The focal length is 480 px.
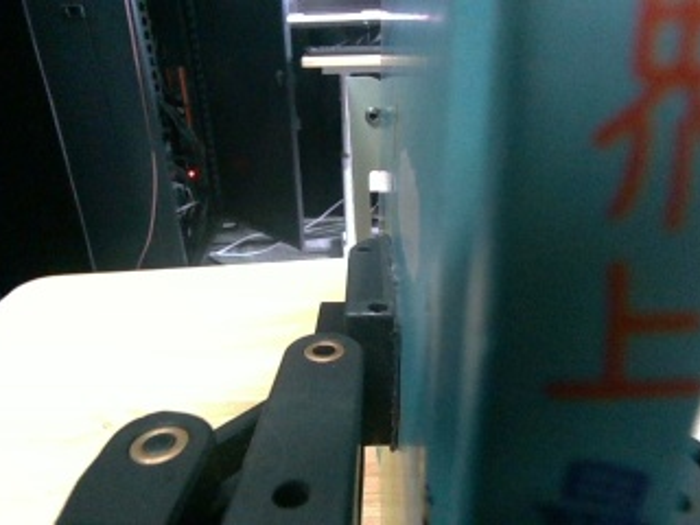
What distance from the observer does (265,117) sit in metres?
1.598

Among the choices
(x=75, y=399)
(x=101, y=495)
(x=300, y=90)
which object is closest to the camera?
(x=101, y=495)

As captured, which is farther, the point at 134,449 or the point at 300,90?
the point at 300,90

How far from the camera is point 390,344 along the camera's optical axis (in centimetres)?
9.4

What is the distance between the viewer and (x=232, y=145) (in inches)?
71.56

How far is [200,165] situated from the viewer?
6.126 feet

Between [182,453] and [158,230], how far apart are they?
1.381 meters

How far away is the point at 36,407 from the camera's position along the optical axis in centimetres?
28.2

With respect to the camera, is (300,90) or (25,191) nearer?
(25,191)

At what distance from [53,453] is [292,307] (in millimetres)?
176

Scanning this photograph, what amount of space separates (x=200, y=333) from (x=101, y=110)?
1.014m

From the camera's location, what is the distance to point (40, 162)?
3.675ft

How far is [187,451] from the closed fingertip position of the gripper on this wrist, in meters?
0.063

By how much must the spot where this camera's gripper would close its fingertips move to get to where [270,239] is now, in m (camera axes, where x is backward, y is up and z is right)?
(-1.872, 0.103, -0.342)

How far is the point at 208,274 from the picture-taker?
430mm

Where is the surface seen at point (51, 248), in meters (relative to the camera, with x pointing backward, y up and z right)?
(-1.208, 0.036, -0.742)

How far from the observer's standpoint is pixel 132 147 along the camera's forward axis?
47.67 inches

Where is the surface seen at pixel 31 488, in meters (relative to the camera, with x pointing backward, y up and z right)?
(-0.231, -0.108, -0.151)

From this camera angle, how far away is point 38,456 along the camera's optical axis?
0.818 ft

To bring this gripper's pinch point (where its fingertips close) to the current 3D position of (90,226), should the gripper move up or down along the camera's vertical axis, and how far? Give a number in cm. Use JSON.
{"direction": "up", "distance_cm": 9.9}

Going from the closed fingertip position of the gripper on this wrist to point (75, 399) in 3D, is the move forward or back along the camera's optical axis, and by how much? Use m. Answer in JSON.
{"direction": "forward", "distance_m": 0.174}

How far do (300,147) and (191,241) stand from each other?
562 mm

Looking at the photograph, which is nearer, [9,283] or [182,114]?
[9,283]

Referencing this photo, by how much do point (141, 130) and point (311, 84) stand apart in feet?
2.221

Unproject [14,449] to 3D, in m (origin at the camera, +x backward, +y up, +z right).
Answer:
(-0.254, -0.098, -0.175)

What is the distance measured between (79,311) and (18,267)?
1035 mm

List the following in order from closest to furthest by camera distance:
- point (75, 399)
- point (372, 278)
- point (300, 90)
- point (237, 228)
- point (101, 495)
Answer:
point (101, 495), point (372, 278), point (75, 399), point (300, 90), point (237, 228)
